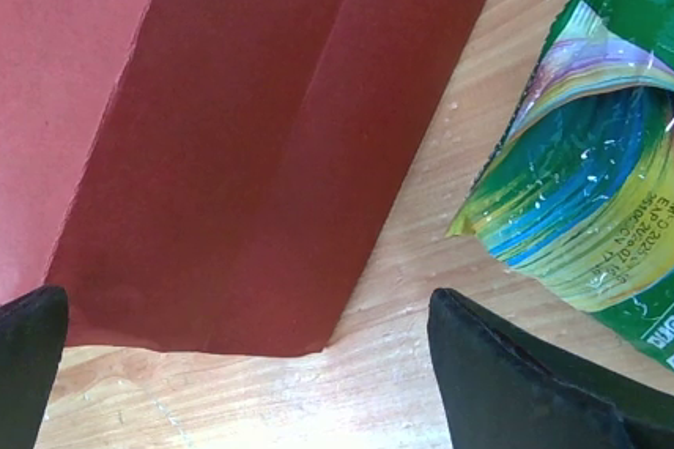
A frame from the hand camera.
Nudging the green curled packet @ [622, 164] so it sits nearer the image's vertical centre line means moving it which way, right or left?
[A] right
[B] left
B
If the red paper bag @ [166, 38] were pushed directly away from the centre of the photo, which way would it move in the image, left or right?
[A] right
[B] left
B
